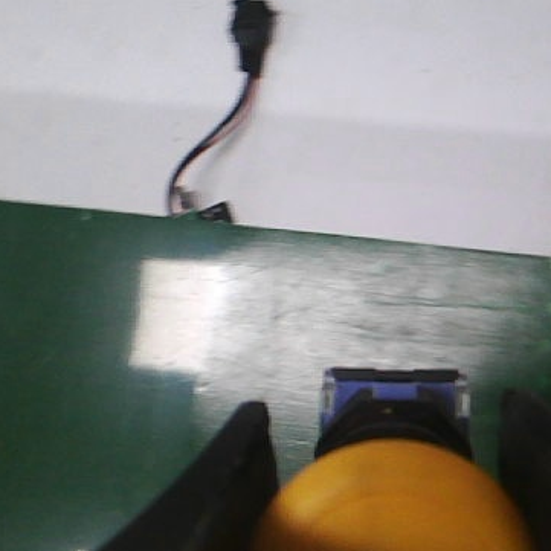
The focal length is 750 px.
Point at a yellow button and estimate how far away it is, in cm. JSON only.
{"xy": [393, 545], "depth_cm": 7.4}
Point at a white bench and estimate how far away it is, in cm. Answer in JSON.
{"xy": [507, 86], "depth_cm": 38.5}
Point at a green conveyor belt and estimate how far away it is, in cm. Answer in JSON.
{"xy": [81, 362], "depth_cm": 32.2}
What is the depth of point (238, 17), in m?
0.40
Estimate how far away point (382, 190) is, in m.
0.39
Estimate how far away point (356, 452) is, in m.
0.09
